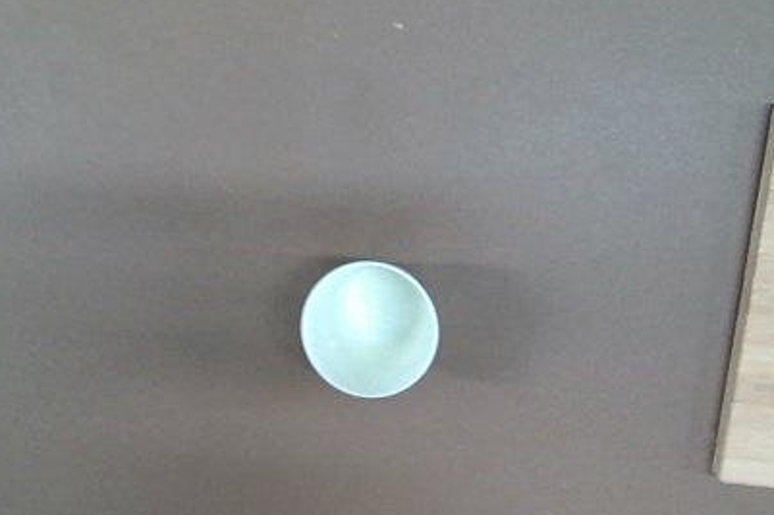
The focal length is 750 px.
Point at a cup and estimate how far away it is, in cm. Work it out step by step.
Position in the image: (369, 326)
Endpoints: (302, 328), (439, 328)
Span in the image = 439 − 302 = 137 px
Real span ≈ 8.0 cm
Depth = focal length × real span ÷ span in the image = 750 × 8.0 ÷ 137 = 43.8 cm
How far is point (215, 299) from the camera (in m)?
0.50
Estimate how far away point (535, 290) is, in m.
0.48
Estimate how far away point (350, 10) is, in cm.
45.6
